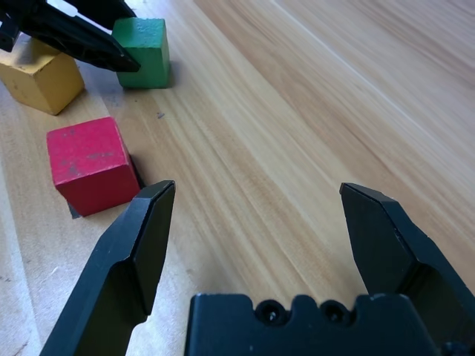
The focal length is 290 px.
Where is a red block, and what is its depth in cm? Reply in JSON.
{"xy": [90, 164], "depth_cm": 16.0}
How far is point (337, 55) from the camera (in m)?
0.293
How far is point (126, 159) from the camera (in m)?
0.164
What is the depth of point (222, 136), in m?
0.226
